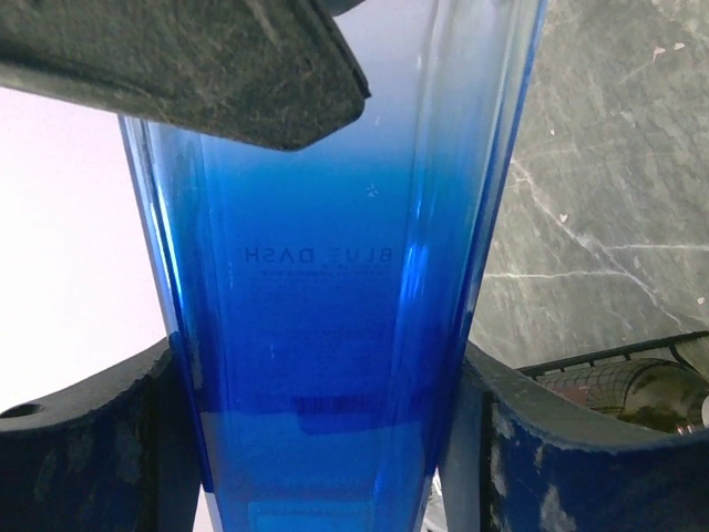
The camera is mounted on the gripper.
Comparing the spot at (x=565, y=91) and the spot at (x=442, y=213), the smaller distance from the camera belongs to the spot at (x=442, y=213).
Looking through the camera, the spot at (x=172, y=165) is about eight centimetres away.
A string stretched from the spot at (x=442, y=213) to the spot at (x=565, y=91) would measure thirty-eight centimetres.
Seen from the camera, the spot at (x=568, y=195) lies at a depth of forty-two centimetres.
